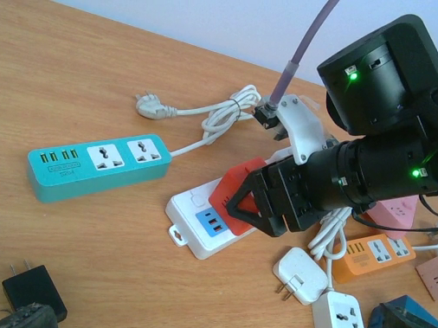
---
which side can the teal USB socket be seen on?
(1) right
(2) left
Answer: (2) left
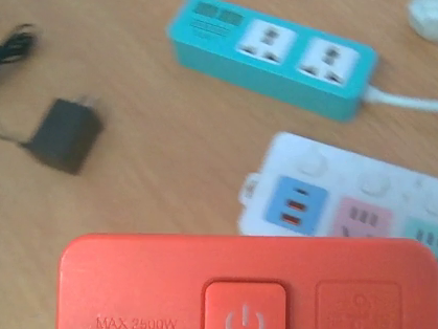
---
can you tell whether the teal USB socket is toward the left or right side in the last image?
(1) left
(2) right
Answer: (2) right
